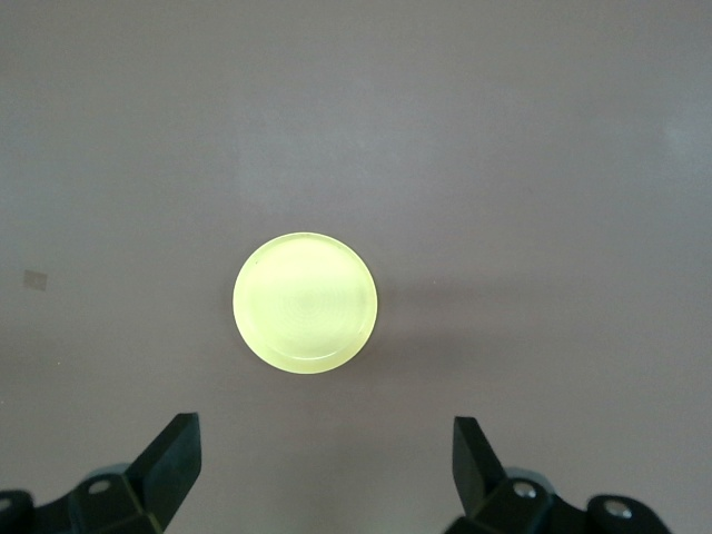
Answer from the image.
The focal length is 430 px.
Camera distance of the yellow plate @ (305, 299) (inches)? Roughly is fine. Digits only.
22

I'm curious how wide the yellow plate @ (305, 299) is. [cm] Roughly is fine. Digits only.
18

